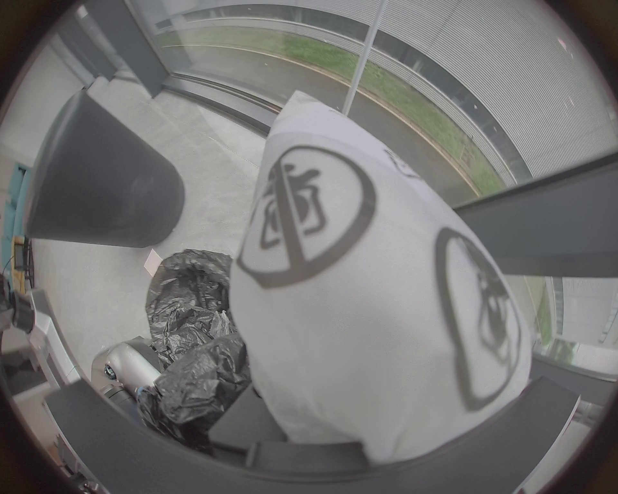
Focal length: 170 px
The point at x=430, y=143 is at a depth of 29.0cm.
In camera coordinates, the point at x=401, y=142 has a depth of 33.3cm.
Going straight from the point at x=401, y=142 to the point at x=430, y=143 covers 7.0cm.
